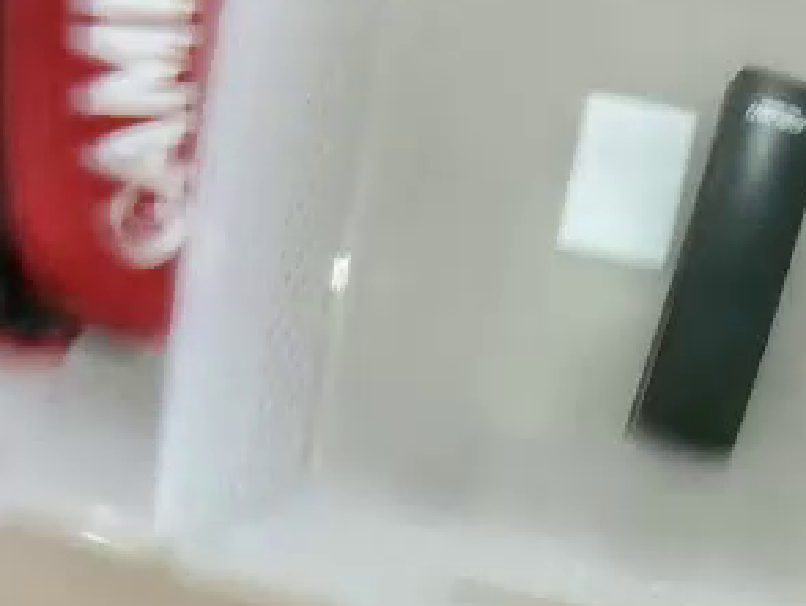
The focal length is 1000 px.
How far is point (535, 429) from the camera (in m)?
0.330
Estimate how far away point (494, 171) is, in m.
0.318
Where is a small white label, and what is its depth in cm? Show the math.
Location: (634, 141)
Opposite edges: (611, 259), (643, 100)
Size in the image = sqrt((643 - 611)^2 + (259 - 100)^2) = 162 px
Real size ≈ 5.3 cm
Depth = focal length * real size / size in the image = 1000 * 5.3 / 162 = 32.7 cm
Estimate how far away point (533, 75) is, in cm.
31.0
